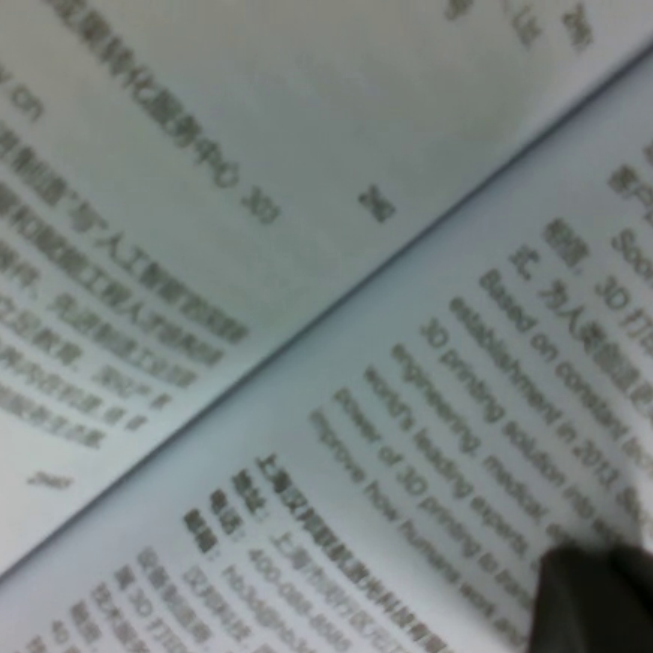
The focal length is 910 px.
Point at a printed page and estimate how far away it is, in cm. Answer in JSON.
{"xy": [327, 553], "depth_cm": 12.0}
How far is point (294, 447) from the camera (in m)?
0.121
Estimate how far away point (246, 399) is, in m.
0.123
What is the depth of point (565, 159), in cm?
11.3
